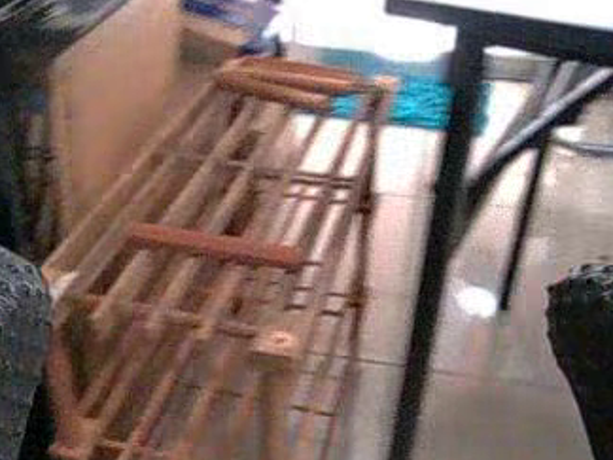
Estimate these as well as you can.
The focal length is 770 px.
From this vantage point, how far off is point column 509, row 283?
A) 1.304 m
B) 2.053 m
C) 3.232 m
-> A) 1.304 m
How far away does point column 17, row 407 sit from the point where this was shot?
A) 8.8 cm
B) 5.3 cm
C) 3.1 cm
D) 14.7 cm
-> A) 8.8 cm
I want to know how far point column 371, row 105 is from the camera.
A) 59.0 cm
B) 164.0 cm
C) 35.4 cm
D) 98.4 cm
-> D) 98.4 cm
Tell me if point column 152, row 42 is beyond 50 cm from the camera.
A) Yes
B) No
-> A) Yes
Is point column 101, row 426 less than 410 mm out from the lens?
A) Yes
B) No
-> B) No
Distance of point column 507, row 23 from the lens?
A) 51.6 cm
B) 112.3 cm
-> A) 51.6 cm
